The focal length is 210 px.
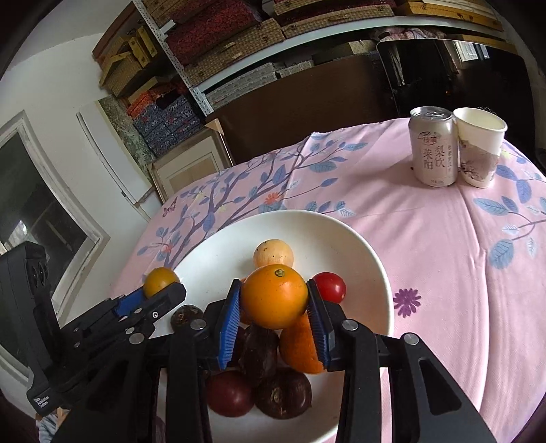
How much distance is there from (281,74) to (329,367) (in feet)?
3.62

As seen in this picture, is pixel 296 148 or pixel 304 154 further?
pixel 296 148

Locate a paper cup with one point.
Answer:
(481, 149)

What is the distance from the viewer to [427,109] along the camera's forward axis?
16.7cm

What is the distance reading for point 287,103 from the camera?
85.2cm

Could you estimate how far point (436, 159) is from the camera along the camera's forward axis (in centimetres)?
17.4

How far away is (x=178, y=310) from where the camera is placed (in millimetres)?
205

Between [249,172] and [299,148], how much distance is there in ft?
0.38

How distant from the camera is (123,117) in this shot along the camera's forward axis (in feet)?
3.41

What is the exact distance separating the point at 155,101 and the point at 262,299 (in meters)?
1.52

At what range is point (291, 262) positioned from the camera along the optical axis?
0.20 meters

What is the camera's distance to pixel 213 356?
0.200ft

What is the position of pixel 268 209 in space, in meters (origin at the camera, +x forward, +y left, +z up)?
(0.322, 0.010, 0.036)

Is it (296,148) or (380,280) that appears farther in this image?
(296,148)

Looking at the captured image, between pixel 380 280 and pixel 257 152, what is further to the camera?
pixel 257 152

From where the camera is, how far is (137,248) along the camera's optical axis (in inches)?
17.66

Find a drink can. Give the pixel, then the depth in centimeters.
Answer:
(433, 146), 16.5 centimeters

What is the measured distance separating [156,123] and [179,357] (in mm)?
1519

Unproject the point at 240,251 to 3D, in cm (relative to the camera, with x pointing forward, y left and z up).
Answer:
(25.6, 4.1, -2.4)

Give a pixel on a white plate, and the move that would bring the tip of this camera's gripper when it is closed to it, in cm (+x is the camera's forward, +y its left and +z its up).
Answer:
[341,238], offset (5.6, -6.0, 3.1)
